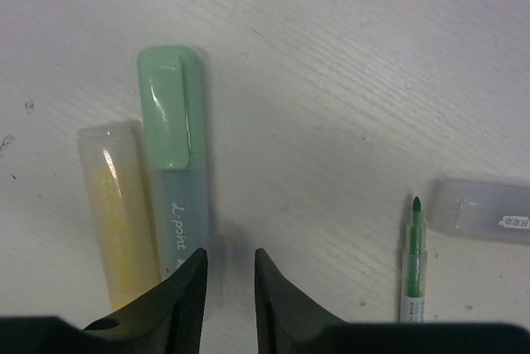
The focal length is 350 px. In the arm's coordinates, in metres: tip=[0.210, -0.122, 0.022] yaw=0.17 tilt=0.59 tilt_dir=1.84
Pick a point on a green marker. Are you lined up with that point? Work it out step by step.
Green marker: at (177, 169)
Spot straight below the gripper: (230, 259)
Offset right in the image ≈ -0.020 m
Offset up in the image ≈ 0.044 m
Image right, in the arm's axes = (cos(yaw), sin(yaw)) = (cos(0.17), sin(0.17)) = (0.986, 0.169)
Image up, in the arm's axes = (-sin(yaw), cos(yaw)) = (-0.169, 0.986)
Move = offset right · image right + offset up · image up = -0.020 · (0.986, 0.169) + 0.044 · (-0.169, 0.986) = (-0.027, 0.040) m
New position = tip + move = (0.210, -0.122) + (-0.027, 0.040) = (0.183, -0.082) m
Distance to move = √((-0.027)² + 0.040²) = 0.048 m
Lined up (within 0.02 m)? 0.048 ≥ 0.02, so no
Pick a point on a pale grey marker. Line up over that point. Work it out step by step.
Pale grey marker: at (480, 210)
Spot straight below the gripper: (230, 259)
Offset right in the image ≈ 0.102 m
Offset up in the image ≈ 0.028 m
Image right, in the arm's axes = (cos(yaw), sin(yaw)) = (cos(0.17), sin(0.17)) = (0.986, 0.169)
Image up, in the arm's axes = (-sin(yaw), cos(yaw)) = (-0.169, 0.986)
Move = offset right · image right + offset up · image up = 0.102 · (0.986, 0.169) + 0.028 · (-0.169, 0.986) = (0.096, 0.045) m
New position = tip + move = (0.210, -0.122) + (0.096, 0.045) = (0.306, -0.077) m
Distance to move = √(0.096² + 0.045²) = 0.106 m
Lined up to begin with (within 0.02 m)? 0.106 ≥ 0.02, so no
